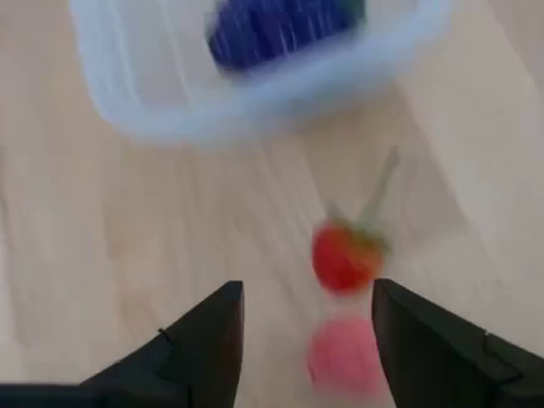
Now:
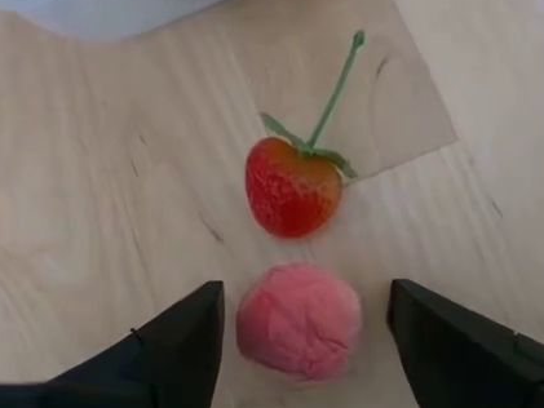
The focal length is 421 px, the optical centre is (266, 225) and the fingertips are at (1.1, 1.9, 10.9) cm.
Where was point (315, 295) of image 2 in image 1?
[358, 338]
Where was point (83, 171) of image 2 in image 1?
[190, 241]
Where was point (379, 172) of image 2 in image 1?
[410, 251]
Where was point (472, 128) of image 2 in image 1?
[481, 225]
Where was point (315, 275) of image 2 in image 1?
[362, 322]
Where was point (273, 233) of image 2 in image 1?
[330, 291]
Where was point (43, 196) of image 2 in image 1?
[160, 258]
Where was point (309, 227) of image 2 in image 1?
[358, 288]
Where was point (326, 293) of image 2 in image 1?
[366, 337]
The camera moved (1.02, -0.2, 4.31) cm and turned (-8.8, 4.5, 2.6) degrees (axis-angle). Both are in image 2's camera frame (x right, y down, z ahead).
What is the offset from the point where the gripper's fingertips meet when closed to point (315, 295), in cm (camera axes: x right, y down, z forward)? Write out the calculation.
Match in image 1: (358, 338)
Lens distortion: small
Without the rotation = (358, 338) rotated by (8.8, -4.5, -2.6) degrees = (325, 266)
Disparity in y = 266 - 295 = -29 px
Pixels from centre = 266 - 225 = 41 px
Depth = (focal length * move down - pixels from centre * move ahead) / disparity = (421 * (-0.2) - 41 * 4.31) / (-29) = (-84.2 - 176.71) / (-29) = -260.91 / (-29) = 9.0 cm
Right of the camera = (x - centre x) * depth / focal length = (315 - 266) * 9.0 / 421 = 1.0 cm
Down from the camera = (y - centre y) * depth / focal length = (295 - 225) * 9.0 / 421 = 1.5 cm
From the fingertips = (right, down, depth) - fingertips = (1.0, 1.5, 9.0) - (1.1, 1.9, 10.9) = (-0.1, -0.4, -1.9) cm
Would the fingertips close on that exact spot? yes
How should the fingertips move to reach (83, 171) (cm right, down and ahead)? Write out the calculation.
Match in image 1: (190, 241)
Lens distortion: small
Without the rotation = (190, 241) rotated by (8.8, -4.5, -2.6) degrees = (154, 180)
Disparity in x = 154 - 83 = 71 px
Pixels from centre = 154 - 266 = -112 px
Depth = (focal length * move right - pixels from centre * move ahead) / disparity = (421 * 1.02 - (-112) * 4.31) / 71 = (429.42 - (-482.72)) / 71 = 912.14 / 71 = 12.8 cm
Right of the camera = (x - centre x) * depth / focal length = (83 - 266) * 12.8 / 421 = -5.6 cm
Down from the camera = (y - centre y) * depth / focal length = (171 - 225) * 12.8 / 421 = -1.6 cm
From the fingertips = (right, down, depth) - fingertips = (-5.6, -1.6, 12.8) - (1.1, 1.9, 10.9) = (-6.7, -3.5, 1.9) cm
Would the fingertips close on that exact spot? no
